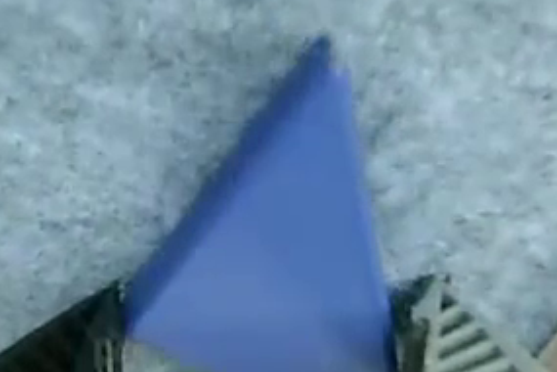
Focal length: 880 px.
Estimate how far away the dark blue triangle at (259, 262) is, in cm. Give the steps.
Physical size ≈ 3.3 cm
Edge pixels: (132, 281), (376, 246)
Size in the image = √((376 - 132)² + (281 - 246)²) = 246 px
Distance from the camera = focal length · physical size / size in the image = 880 · 3.3 / 246 = 11.8 cm
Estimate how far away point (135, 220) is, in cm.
11.5
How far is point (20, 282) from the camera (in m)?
0.122
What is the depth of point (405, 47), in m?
0.101
